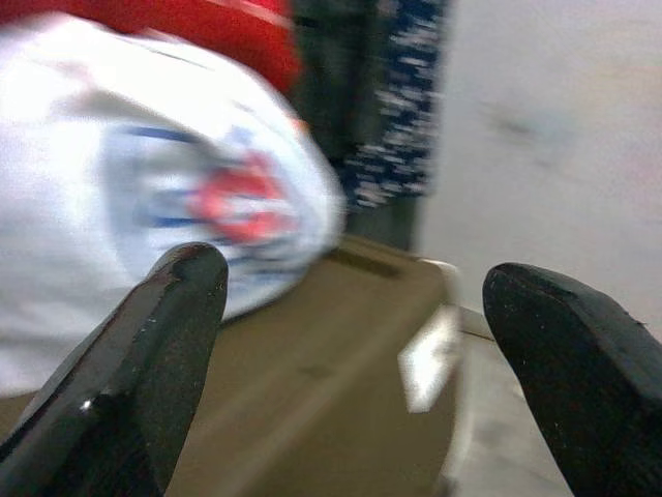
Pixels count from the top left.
> Depth-wise, the surface at 446,282 or the surface at 639,327: which comes first?
the surface at 639,327
> how far the surface at 639,327 from the surface at 604,313
Report lengths in centimetres.
0.5 centimeters
> Is the surface at 604,313 set back farther from the camera than the surface at 31,46?
no
